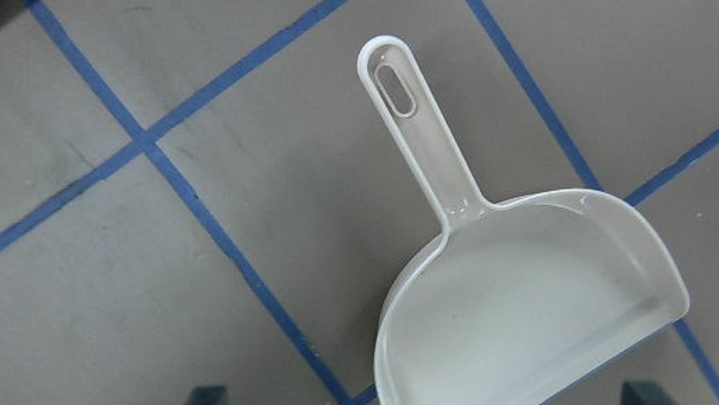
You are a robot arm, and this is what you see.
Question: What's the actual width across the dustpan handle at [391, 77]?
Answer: Around 3.9 cm across.

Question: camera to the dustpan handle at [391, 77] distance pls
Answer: Roughly 45.4 cm.

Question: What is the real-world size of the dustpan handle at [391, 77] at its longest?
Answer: Around 14.4 cm long.

